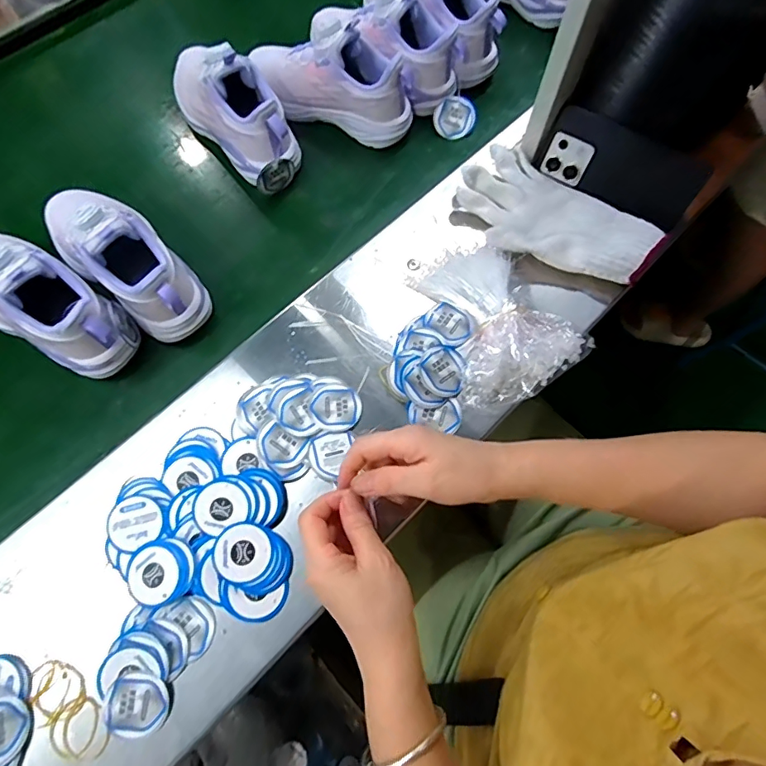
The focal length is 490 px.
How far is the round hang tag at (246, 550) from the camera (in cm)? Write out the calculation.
Edges: (243, 523), (243, 583)
True size across the view ≈ 5.0 cm
Apparent size = 583 − 523 = 60 px
Depth = focal length × true size ÷ apparent size = 490 × 5.0 ÷ 60 = 40.8 cm
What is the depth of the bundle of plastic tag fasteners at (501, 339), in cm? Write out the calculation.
Edges: (442, 260), (542, 389)
True size across the view ≈ 16.2 cm
Apparent size = √((542 − 442)² + (389 − 260)²) = 163 px
Depth = focal length × true size ÷ apparent size = 490 × 16.2 ÷ 163 = 48.7 cm
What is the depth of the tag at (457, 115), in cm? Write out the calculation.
Edges: (454, 95), (454, 140)
True size across the view ≈ 5.9 cm
Apparent size = 140 − 95 = 45 px
Depth = focal length × true size ÷ apparent size = 490 × 5.9 ÷ 45 = 64.2 cm
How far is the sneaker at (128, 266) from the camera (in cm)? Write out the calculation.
Edges: (52, 196), (202, 325)
True size across the view ≈ 20.0 cm
Apparent size = √((202 − 52)² + (325 − 196)²) = 198 px
Depth = focal length × true size ÷ apparent size = 490 × 20.0 ÷ 198 = 49.5 cm
